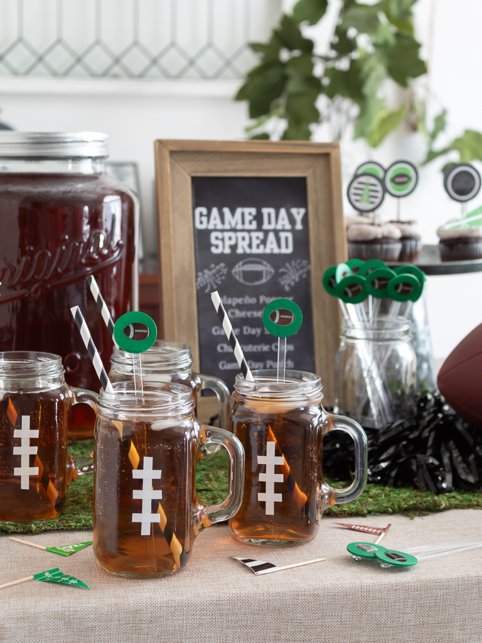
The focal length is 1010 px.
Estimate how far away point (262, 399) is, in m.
0.76
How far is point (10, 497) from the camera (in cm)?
77.9
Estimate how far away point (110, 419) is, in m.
0.71
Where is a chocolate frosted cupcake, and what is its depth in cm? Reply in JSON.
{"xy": [373, 240], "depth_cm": 125.8}
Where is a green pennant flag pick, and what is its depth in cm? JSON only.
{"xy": [56, 550], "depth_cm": 73.7}
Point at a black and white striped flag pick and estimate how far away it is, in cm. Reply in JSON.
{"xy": [269, 566], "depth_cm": 71.9}
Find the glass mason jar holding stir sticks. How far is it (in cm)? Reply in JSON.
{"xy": [374, 340], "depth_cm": 96.3}
